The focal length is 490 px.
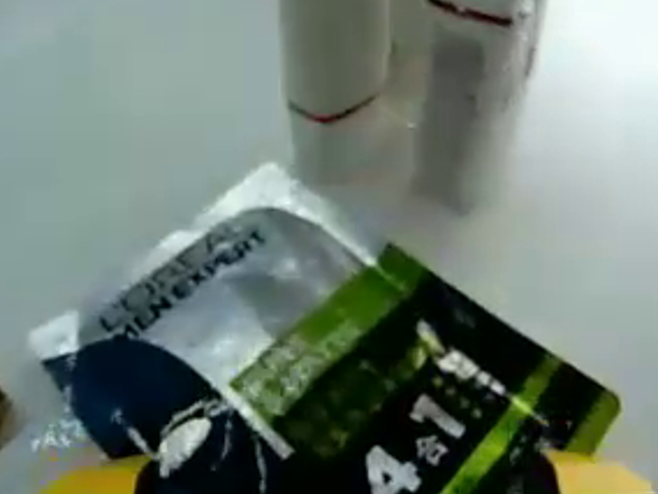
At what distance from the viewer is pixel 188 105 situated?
23.9 cm

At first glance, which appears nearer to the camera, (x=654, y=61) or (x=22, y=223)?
(x=22, y=223)

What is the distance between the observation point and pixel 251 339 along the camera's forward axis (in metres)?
0.147

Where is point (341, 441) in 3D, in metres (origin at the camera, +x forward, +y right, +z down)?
(0.127, 0.004, 0.053)

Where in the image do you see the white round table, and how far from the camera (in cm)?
(3, 121), 24.7 cm

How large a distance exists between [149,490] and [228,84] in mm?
212

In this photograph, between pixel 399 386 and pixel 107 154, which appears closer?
pixel 399 386

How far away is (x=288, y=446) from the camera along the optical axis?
12.7 centimetres

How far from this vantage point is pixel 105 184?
20.3 cm

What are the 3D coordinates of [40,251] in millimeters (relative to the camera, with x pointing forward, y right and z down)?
(179, -120, 2)

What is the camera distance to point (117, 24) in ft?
1.055

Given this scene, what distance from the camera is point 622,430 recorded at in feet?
0.415

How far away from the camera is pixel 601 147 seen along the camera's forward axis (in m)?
0.212

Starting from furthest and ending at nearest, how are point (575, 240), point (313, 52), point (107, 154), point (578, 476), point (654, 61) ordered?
point (654, 61) > point (107, 154) > point (575, 240) > point (313, 52) > point (578, 476)

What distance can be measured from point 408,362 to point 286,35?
0.111m

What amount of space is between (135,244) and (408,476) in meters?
0.127

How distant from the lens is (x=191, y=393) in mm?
137

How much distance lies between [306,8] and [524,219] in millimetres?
113
